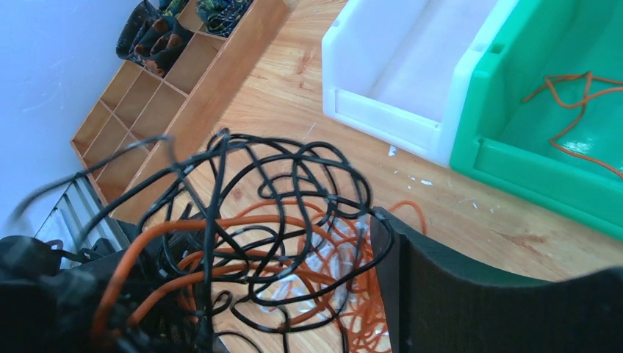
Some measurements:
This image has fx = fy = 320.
TCP approach offset of the plaid cloth seen at (217, 20)	32 cm
fingertips to the white bin seen at (405, 47) along approach axis	20 cm
gripper advance to level with the wooden organiser seen at (150, 106)	27 cm
L/R of the white bin seen at (405, 47) w.r.t. gripper	right
